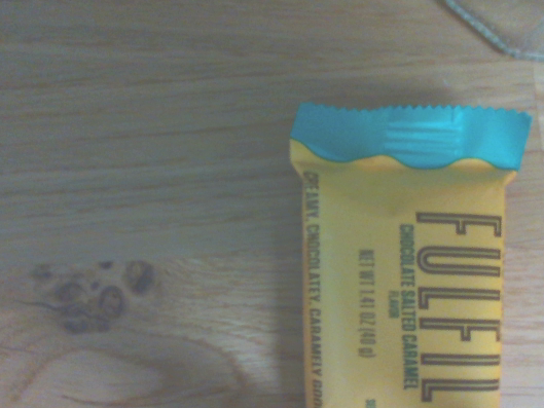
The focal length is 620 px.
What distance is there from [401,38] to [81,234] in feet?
0.326

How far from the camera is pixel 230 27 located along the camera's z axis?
168 millimetres

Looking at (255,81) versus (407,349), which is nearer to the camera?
(407,349)

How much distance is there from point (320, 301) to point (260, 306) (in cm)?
2.0

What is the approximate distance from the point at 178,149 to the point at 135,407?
0.066 metres

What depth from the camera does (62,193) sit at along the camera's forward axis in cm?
15.9

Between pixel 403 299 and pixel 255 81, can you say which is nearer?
pixel 403 299

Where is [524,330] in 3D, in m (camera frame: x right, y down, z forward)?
(0.065, 0.032, 0.162)

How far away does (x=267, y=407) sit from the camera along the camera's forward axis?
154 mm

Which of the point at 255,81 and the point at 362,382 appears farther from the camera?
the point at 255,81

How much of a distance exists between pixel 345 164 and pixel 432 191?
0.067 feet

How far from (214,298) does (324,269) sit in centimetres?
3.1

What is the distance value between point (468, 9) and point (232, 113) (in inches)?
2.65

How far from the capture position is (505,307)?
163 mm

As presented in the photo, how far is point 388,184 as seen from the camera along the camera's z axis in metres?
0.144

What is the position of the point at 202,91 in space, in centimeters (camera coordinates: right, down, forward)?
(-1.9, -3.0, 16.5)

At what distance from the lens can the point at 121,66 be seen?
16.5 centimetres

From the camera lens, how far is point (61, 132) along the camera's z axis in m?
0.161

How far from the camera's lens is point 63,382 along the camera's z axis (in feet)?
0.497

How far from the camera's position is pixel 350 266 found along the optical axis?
144 mm

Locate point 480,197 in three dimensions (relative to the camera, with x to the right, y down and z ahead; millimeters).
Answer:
(47, -1, 144)
